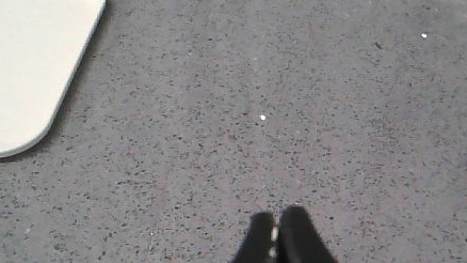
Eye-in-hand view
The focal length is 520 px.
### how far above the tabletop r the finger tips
207 mm

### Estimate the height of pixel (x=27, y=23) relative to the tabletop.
0 mm

